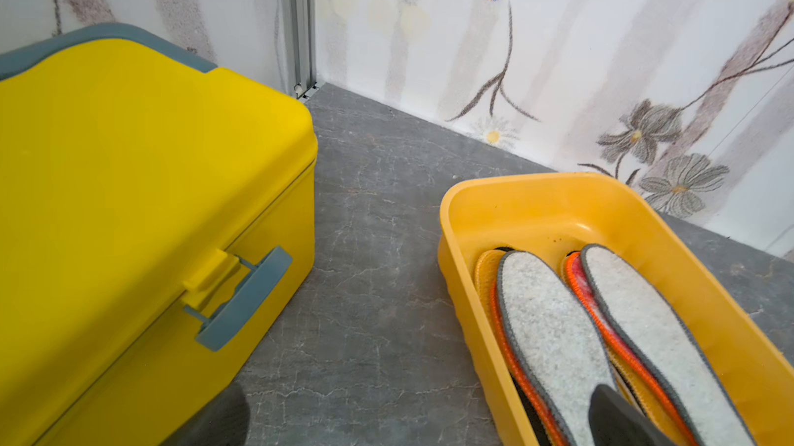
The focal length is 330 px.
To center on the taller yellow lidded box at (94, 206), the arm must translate left.
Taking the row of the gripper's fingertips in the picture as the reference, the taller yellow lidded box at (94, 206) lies above it.
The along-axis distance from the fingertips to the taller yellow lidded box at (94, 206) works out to 5.3 cm.
